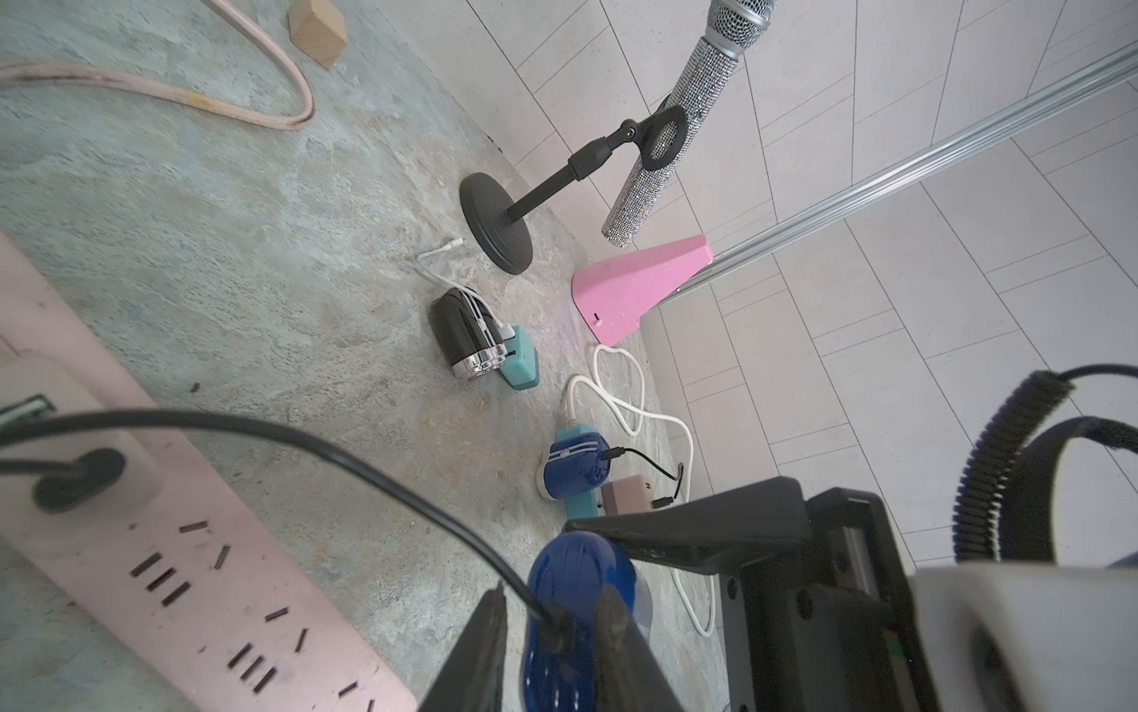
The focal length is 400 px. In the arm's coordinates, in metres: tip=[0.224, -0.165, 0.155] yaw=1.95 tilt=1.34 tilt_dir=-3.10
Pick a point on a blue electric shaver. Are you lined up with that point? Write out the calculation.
Blue electric shaver: at (579, 574)
Where the gripper would land if lowered vertically: (264, 650)
Offset right in the image ≈ 0.025 m
Offset up in the image ≈ 0.012 m
Image right, in the arm's axes = (cos(yaw), sin(yaw)) = (cos(1.95), sin(1.95)) = (-0.370, 0.929)
Image up, in the arm's axes = (-sin(yaw), cos(yaw)) = (-0.929, -0.370)
Move = offset right * image right + offset up * image up = 0.025 * (-0.370, 0.929) + 0.012 * (-0.929, -0.370) = (-0.020, 0.019) m
Target = tip + move = (0.224, -0.165) + (-0.020, 0.019) = (0.204, -0.146) m
Length of the move = sqrt((-0.020)^2 + 0.019^2) = 0.028 m
Lined up (within 0.02 m)? 0.028 >= 0.02, so no
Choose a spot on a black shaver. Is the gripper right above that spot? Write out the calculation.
Black shaver: at (462, 333)
Where the gripper would land if lowered vertically: (264, 650)
Offset right in the image ≈ 0.055 m
Offset up in the image ≈ 0.203 m
Image right, in the arm's axes = (cos(yaw), sin(yaw)) = (cos(1.95), sin(1.95)) = (-0.370, 0.929)
Image up, in the arm's axes = (-sin(yaw), cos(yaw)) = (-0.929, -0.370)
Move = offset right * image right + offset up * image up = 0.055 * (-0.370, 0.929) + 0.203 * (-0.929, -0.370) = (-0.209, -0.024) m
Target = tip + move = (0.224, -0.165) + (-0.209, -0.024) = (0.015, -0.189) m
Length of the move = sqrt((-0.209)^2 + (-0.024)^2) = 0.210 m
Lined up (within 0.02 m)? 0.210 >= 0.02, so no
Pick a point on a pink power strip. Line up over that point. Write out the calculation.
Pink power strip: at (185, 555)
Where the gripper would land if lowered vertically: (264, 650)
Offset right in the image ≈ -0.040 m
Offset up in the image ≈ 0.024 m
Image right, in the arm's axes = (cos(yaw), sin(yaw)) = (cos(1.95), sin(1.95)) = (-0.370, 0.929)
Image up, in the arm's axes = (-sin(yaw), cos(yaw)) = (-0.929, -0.370)
Move = offset right * image right + offset up * image up = -0.040 * (-0.370, 0.929) + 0.024 * (-0.929, -0.370) = (-0.007, -0.046) m
Target = tip + move = (0.224, -0.165) + (-0.007, -0.046) = (0.217, -0.211) m
Length of the move = sqrt((-0.007)^2 + (-0.046)^2) = 0.047 m
Lined up to begin with (within 0.02 m)? 0.047 >= 0.02, so no
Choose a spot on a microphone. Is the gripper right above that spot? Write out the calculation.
Microphone: at (671, 123)
Where the gripper would land if lowered vertically: (264, 650)
Offset right in the image ≈ 0.102 m
Offset up in the image ≈ 0.392 m
Image right, in the arm's axes = (cos(yaw), sin(yaw)) = (cos(1.95), sin(1.95)) = (-0.370, 0.929)
Image up, in the arm's axes = (-sin(yaw), cos(yaw)) = (-0.929, -0.370)
Move = offset right * image right + offset up * image up = 0.102 * (-0.370, 0.929) + 0.392 * (-0.929, -0.370) = (-0.402, -0.050) m
Target = tip + move = (0.224, -0.165) + (-0.402, -0.050) = (-0.178, -0.215) m
Length of the move = sqrt((-0.402)^2 + (-0.050)^2) = 0.405 m
Lined up (within 0.02 m)? 0.405 >= 0.02, so no
